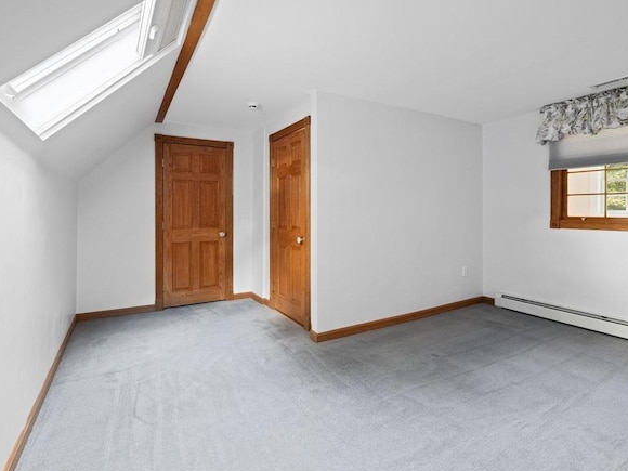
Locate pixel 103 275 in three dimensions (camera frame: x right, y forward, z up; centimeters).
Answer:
(-239, 392, -45)

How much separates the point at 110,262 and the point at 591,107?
5319 mm

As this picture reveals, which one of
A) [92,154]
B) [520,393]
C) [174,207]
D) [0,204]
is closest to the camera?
[0,204]

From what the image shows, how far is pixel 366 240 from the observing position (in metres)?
3.58

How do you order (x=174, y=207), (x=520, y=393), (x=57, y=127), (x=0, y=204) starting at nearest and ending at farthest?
1. (x=0, y=204)
2. (x=57, y=127)
3. (x=520, y=393)
4. (x=174, y=207)

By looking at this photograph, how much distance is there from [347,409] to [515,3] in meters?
2.52

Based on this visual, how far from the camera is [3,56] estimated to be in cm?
107

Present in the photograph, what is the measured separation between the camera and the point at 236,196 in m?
4.69

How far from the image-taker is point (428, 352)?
303 centimetres

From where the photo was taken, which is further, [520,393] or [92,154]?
[92,154]

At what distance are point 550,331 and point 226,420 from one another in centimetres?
329

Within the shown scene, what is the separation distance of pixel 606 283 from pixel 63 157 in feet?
16.6

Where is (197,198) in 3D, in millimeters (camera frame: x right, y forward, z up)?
(-1493, 4423, 472)

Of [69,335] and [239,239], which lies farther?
[239,239]

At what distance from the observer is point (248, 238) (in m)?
4.77

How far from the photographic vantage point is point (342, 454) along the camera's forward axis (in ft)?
5.80

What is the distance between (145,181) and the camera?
410cm

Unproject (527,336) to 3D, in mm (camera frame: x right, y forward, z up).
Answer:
(2093, 3433, -986)

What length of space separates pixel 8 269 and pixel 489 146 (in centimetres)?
492

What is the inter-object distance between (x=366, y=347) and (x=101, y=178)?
134 inches

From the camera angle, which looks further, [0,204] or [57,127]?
[57,127]

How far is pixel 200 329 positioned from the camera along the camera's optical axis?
3.54 m

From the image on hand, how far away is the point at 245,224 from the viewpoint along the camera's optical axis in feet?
15.6
